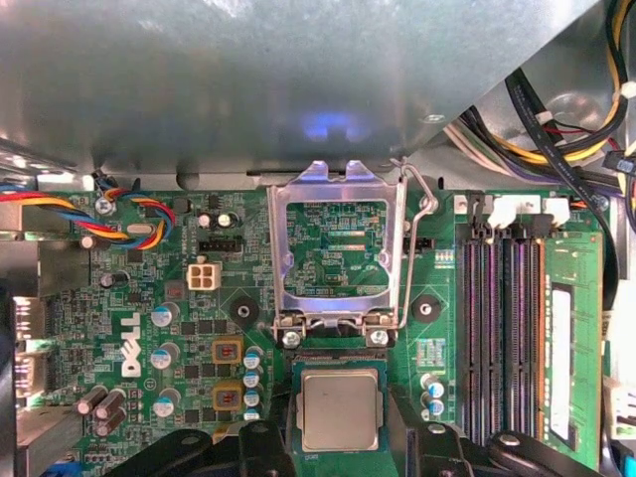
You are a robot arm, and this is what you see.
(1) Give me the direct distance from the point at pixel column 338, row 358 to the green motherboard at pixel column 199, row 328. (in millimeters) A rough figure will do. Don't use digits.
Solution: Fifty-eight millimetres.
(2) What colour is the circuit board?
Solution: The circuit board is green.
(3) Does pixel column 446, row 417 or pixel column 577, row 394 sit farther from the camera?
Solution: Pixel column 446, row 417.
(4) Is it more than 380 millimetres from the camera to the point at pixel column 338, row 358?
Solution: No.
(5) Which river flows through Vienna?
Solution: The Danube
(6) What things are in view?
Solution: A circuit board, a processor chip, an open metal bracket, memory slots, bundles of wires, a metal case and a black gripper.
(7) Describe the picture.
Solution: A black gripper is at a processor chip over the board inside an open computer case, with a metal bracket raised above it.
